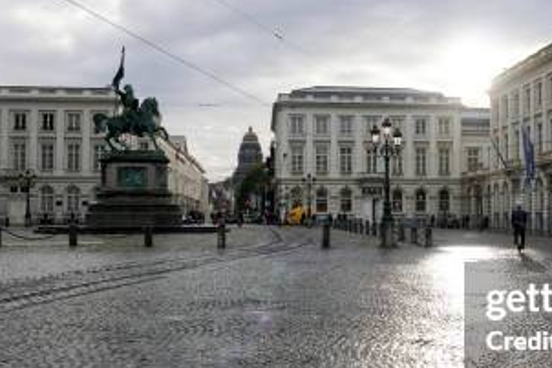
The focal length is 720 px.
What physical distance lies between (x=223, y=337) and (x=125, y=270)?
8.91 m

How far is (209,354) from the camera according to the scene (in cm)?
663

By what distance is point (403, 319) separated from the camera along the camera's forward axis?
28.1ft

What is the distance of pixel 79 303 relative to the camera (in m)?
10.5

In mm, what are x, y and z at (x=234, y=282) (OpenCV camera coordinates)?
(-725, 1808, 13318)

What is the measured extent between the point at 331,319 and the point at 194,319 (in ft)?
5.41

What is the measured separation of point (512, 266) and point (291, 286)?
7.22 metres

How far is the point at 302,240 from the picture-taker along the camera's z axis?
34.5m

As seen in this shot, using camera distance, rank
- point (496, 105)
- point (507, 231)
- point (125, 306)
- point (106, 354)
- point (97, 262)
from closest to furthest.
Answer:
point (106, 354), point (125, 306), point (97, 262), point (507, 231), point (496, 105)

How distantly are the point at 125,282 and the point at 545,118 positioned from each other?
5050 centimetres

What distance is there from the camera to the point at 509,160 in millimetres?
64859

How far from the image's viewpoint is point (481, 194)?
75708 mm

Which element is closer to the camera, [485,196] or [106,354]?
[106,354]

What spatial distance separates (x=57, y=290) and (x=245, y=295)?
3.13 m

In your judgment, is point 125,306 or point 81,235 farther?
point 81,235

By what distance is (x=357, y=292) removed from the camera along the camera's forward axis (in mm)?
11670

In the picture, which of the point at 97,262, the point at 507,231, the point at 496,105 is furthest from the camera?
the point at 496,105

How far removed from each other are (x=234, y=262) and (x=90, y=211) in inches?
864

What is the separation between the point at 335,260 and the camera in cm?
1947

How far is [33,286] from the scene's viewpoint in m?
12.6

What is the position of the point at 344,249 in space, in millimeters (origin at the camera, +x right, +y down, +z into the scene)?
(2476, 2357, 25583)

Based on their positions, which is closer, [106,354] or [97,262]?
[106,354]

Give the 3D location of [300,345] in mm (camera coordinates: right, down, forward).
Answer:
(249, 1565, 6997)
